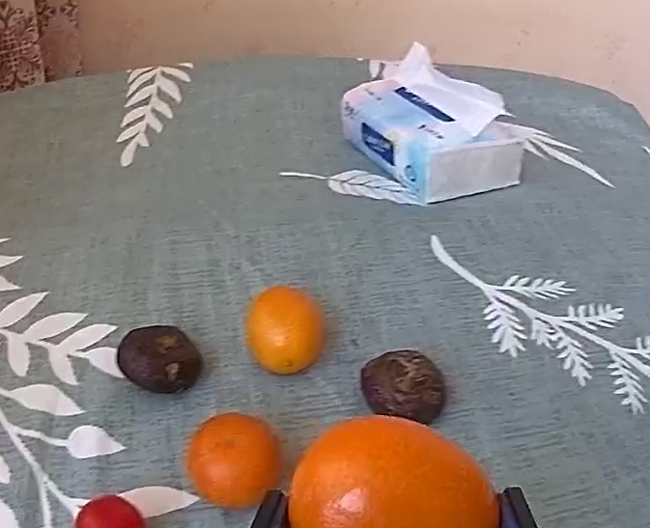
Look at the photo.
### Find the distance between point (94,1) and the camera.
Roughly 41.8 in from the viewpoint.

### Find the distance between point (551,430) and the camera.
Roughly 10.3 in from the viewpoint.

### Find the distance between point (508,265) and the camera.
Roughly 14.4 in from the viewpoint.

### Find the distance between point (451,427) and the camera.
Roughly 10.5 in from the viewpoint.

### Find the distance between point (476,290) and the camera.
Roughly 13.6 in from the viewpoint.

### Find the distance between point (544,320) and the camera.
Roughly 12.8 in from the viewpoint.

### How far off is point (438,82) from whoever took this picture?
I'd estimate 17.7 in.

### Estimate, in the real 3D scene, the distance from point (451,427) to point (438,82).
Roughly 11.4 in in a straight line.

